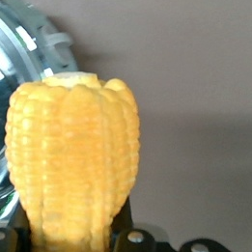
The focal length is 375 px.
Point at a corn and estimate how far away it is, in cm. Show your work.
Location: (71, 160)
Edges: (15, 187), (132, 187)
Apparent size = 132 - 15 = 117 px
Physical size ~ 4.2 cm
Depth = focal length * physical size / apparent size = 375 * 4.2 / 117 = 13.5 cm
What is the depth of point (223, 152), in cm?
39.3
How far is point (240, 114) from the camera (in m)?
0.389
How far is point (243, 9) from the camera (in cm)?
38.2
